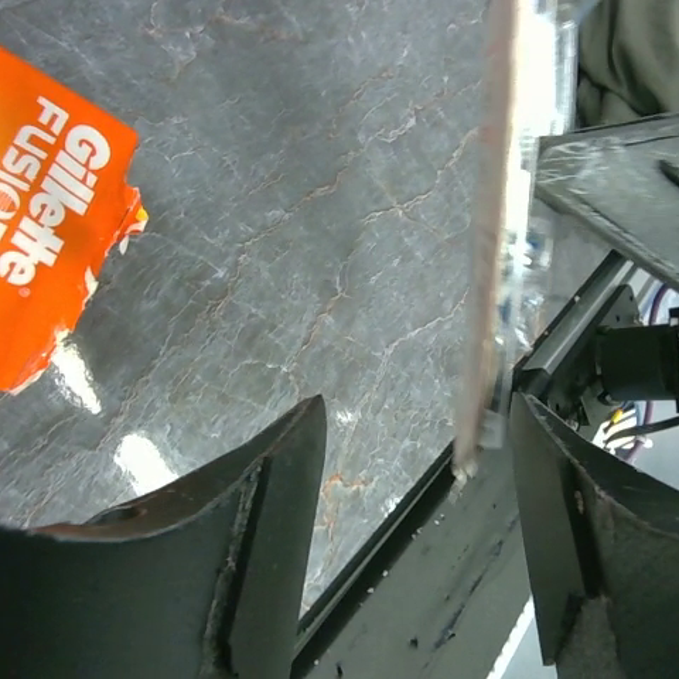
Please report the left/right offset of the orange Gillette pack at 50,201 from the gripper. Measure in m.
left: 0.119 m

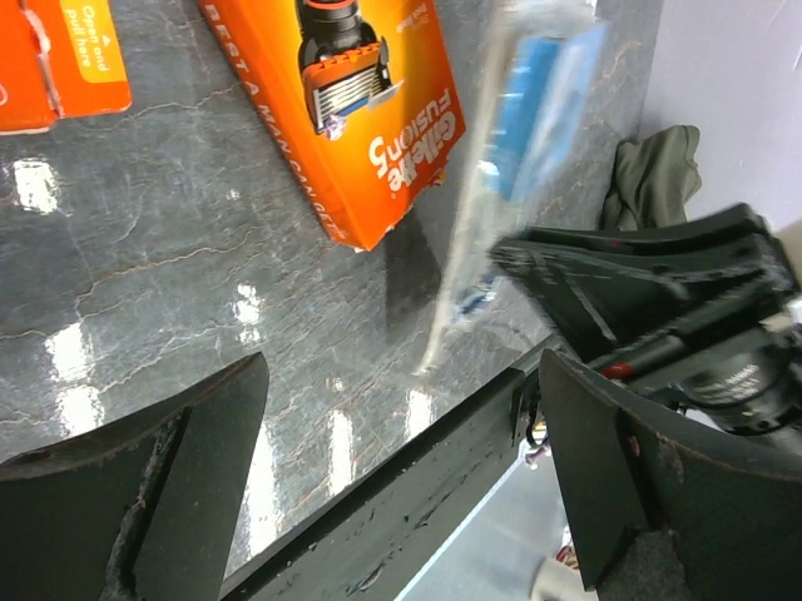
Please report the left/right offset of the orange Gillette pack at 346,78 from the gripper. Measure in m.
left: 0.023 m

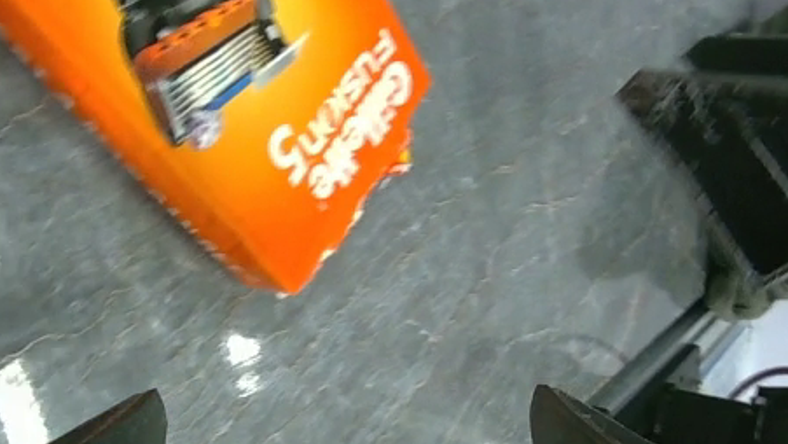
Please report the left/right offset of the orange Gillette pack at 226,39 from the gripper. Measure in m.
left: 0.033 m

